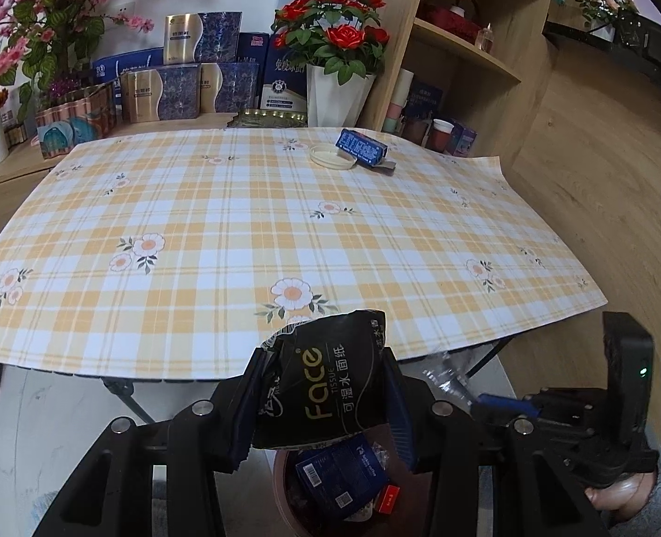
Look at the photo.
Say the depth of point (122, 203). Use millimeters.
314 millimeters

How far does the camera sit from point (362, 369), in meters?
0.099 meters

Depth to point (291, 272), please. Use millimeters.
294 millimeters

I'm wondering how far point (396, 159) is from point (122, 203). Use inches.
21.8 inches

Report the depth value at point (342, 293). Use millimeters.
289 millimeters

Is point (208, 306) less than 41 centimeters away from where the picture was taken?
yes

